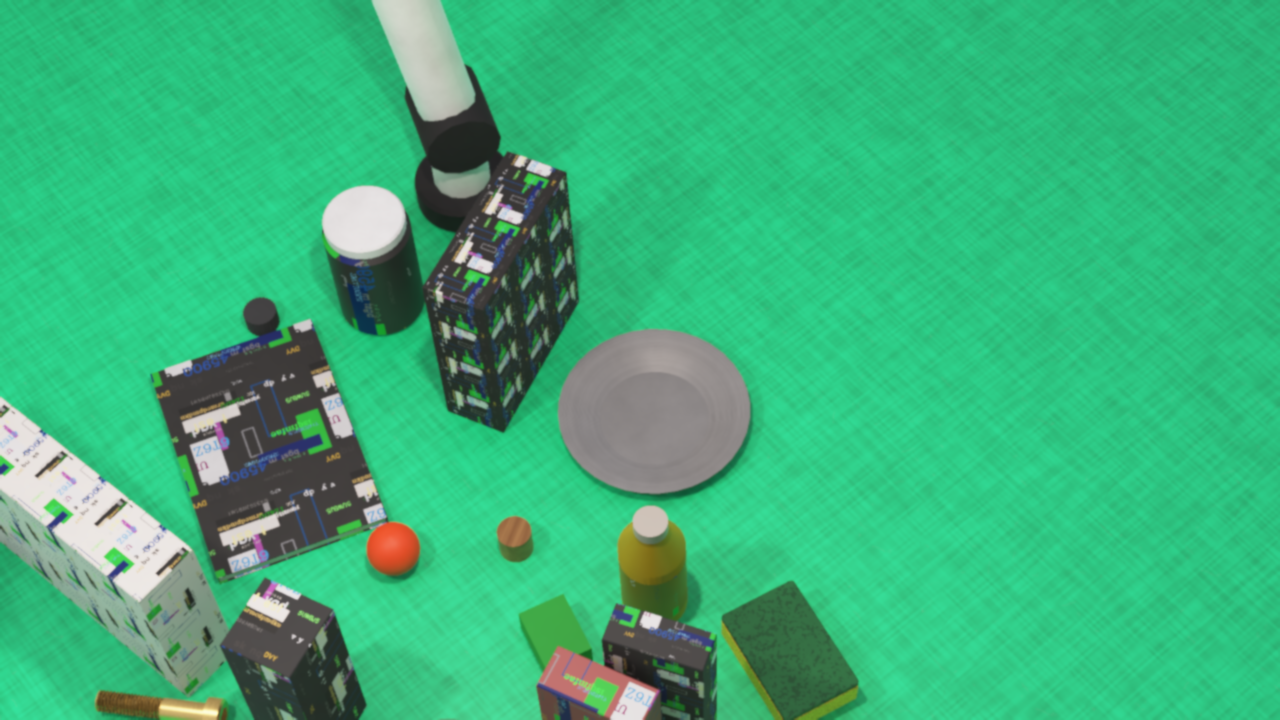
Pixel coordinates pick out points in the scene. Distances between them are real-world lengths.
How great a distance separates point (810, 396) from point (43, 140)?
85.9 centimetres

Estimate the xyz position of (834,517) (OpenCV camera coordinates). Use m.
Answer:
(0.180, 0.146, 1.953)

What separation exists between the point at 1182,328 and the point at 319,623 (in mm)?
897

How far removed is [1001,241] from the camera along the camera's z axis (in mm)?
2116

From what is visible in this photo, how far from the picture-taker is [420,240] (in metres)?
2.138

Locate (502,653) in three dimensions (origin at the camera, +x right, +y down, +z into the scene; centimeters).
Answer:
(-12.3, 26.3, 188.9)

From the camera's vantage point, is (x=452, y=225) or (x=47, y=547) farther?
(x=452, y=225)

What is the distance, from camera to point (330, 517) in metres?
1.955

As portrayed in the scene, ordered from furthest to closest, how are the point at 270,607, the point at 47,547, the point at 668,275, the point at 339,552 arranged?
the point at 668,275, the point at 339,552, the point at 47,547, the point at 270,607

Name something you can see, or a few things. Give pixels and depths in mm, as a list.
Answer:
- box (503, 291): 1867 mm
- bolt (161, 707): 1844 mm

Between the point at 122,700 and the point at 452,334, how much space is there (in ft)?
1.419

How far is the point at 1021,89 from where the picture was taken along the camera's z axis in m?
2.220

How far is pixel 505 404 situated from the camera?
1986 mm

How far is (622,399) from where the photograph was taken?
2.024 meters

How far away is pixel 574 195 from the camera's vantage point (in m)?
2.163

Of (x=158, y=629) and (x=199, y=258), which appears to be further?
(x=199, y=258)

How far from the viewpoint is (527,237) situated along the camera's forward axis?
6.157 feet

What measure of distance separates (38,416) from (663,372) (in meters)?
0.606
